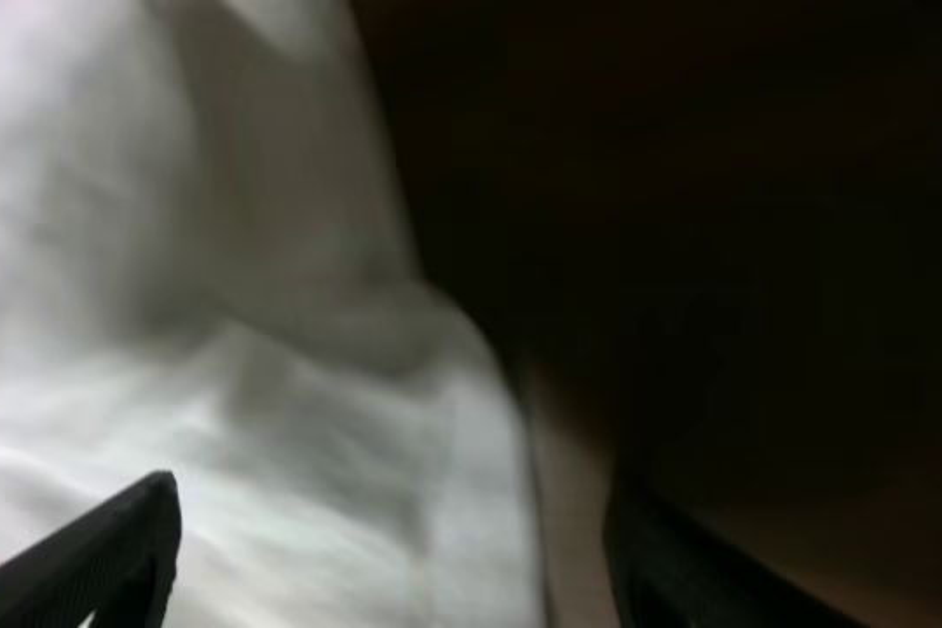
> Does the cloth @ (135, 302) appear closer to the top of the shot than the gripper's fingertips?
Yes.
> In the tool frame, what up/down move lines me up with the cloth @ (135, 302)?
It's 27 millimeters up.
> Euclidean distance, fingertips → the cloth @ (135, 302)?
About 64 millimeters from the cloth.
